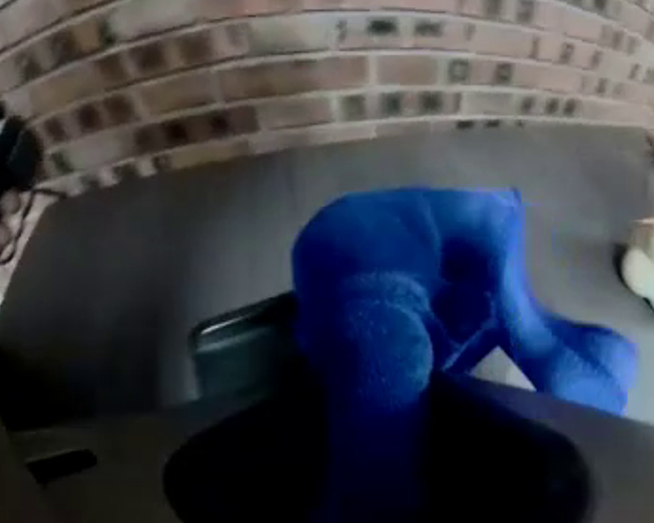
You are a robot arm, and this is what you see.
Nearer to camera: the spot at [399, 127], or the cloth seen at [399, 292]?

cloth seen at [399, 292]

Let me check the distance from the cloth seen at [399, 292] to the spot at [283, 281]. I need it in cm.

15.4

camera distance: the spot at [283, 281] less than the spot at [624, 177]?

Yep.

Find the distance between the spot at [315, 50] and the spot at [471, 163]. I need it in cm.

27.5

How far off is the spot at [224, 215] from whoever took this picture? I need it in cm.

28.9

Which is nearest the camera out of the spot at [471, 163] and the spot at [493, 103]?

spot at [471, 163]

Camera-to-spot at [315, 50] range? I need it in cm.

35.1

